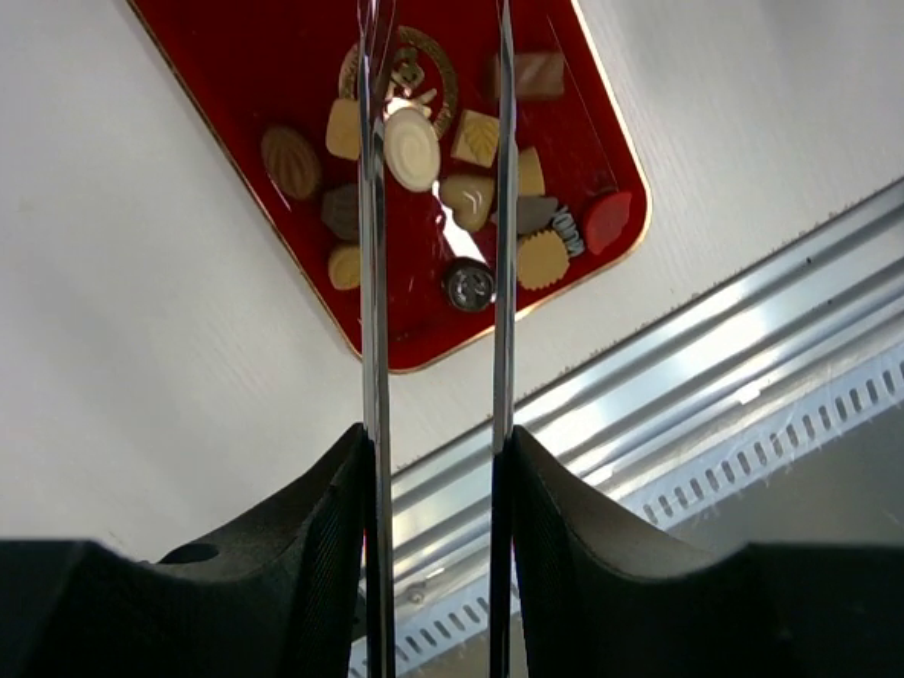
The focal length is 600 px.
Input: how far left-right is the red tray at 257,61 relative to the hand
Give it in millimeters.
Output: left 82 millimeters
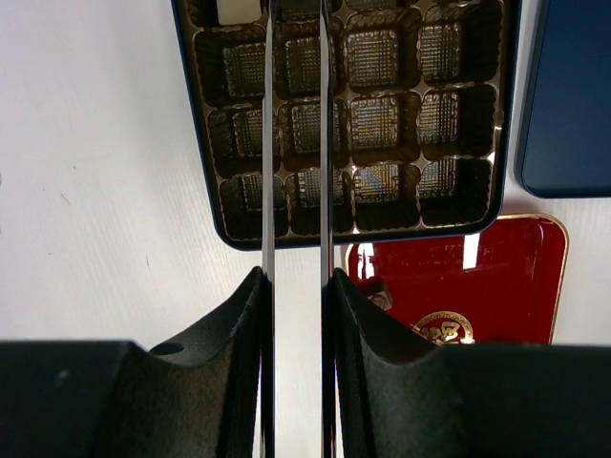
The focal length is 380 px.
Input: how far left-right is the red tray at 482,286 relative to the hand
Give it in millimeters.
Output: right 152 millimeters
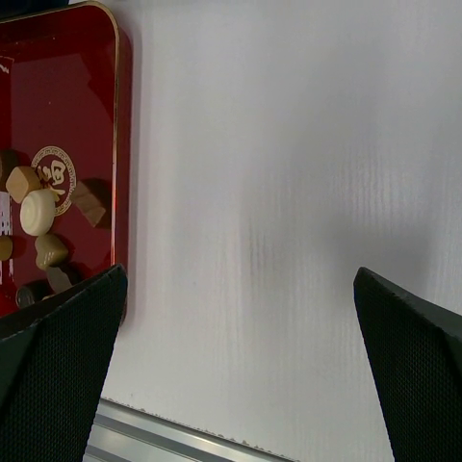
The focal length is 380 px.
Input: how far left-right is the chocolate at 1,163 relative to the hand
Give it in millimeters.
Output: left 195 millimeters
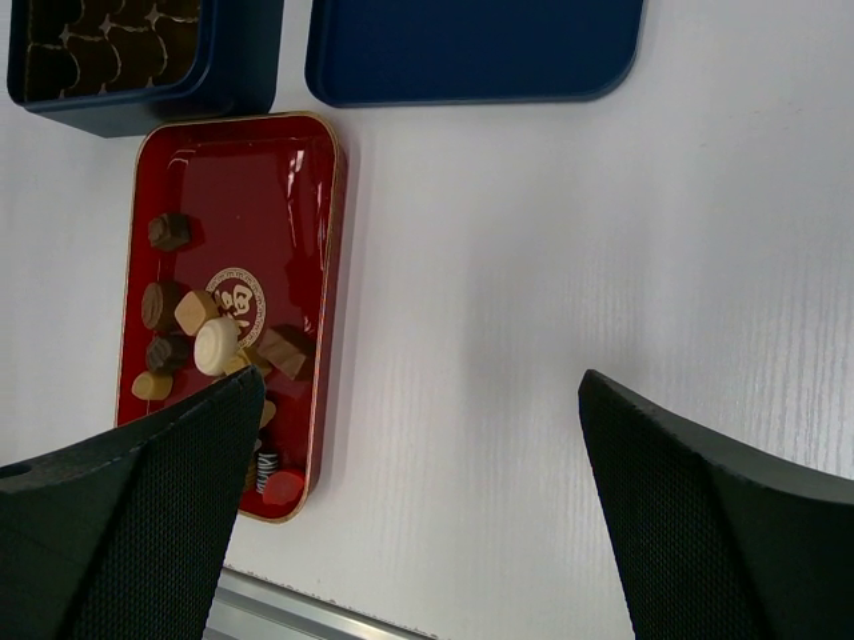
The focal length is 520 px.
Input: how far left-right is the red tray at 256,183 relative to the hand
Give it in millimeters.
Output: left 109 millimeters
